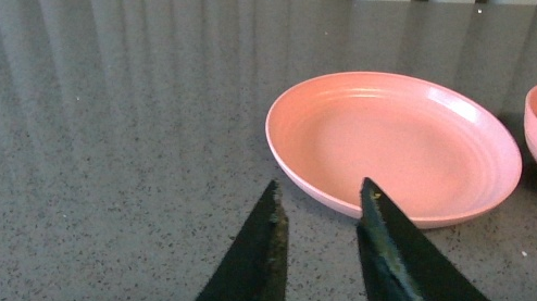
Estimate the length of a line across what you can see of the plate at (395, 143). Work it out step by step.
Actual size ≈ 18.7 cm
Opposite edges: (265, 128), (521, 169)
Size in the image = √((521 − 265)² + (169 − 128)²) = 259 px
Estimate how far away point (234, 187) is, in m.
0.321
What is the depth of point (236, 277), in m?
0.068
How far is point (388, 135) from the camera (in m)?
0.376
